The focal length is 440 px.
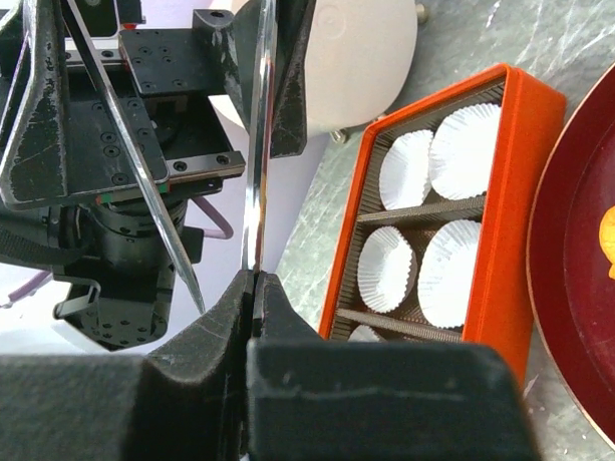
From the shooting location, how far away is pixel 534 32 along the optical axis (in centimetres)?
39.8

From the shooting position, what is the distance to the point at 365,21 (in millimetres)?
509

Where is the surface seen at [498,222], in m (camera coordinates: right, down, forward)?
(0.131, -0.005, 0.310)

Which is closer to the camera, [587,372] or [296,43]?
[296,43]

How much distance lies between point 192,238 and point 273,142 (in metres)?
0.137

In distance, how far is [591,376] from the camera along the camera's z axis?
0.875ft

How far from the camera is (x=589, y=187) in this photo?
31.0 cm

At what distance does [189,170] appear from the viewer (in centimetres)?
18.5

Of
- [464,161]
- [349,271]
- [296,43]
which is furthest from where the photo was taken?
[349,271]

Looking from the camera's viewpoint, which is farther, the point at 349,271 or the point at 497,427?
the point at 349,271

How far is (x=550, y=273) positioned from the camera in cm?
30.5

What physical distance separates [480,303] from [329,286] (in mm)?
198

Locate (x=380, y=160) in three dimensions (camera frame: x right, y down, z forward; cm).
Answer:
(8.2, -8.0, 50.5)

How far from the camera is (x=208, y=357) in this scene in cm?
7.4

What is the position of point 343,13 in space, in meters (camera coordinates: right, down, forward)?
(0.040, -0.248, 0.496)

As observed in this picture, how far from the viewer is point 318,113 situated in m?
0.498

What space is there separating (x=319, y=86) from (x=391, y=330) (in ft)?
0.910

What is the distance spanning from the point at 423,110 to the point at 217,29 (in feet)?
0.932

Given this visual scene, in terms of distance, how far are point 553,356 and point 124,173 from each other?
264mm

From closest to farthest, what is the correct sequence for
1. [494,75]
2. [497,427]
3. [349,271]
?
[497,427]
[494,75]
[349,271]

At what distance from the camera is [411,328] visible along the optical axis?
1.181 ft

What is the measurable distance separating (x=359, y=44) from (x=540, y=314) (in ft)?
1.181

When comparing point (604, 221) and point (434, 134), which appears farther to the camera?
point (434, 134)
